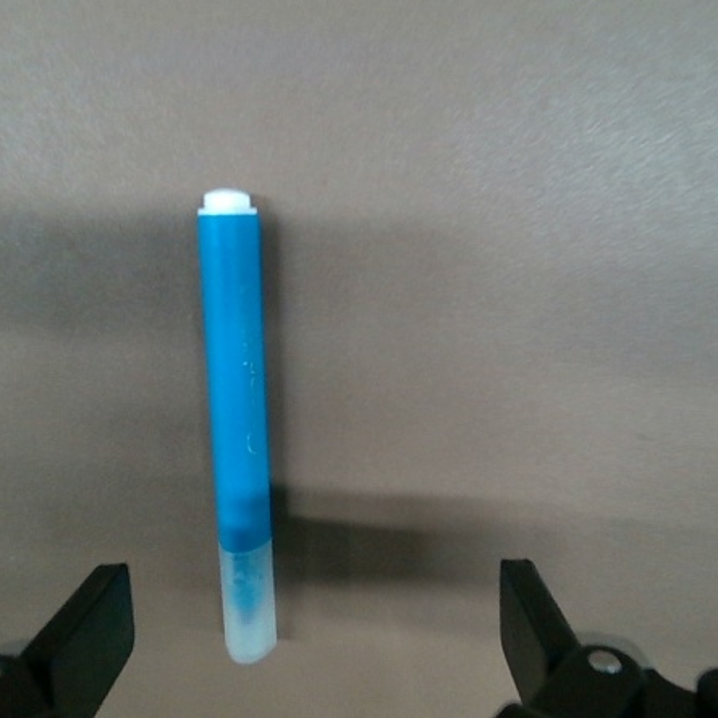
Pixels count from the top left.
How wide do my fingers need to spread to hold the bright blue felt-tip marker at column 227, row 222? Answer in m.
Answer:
I'd estimate 0.015 metres.
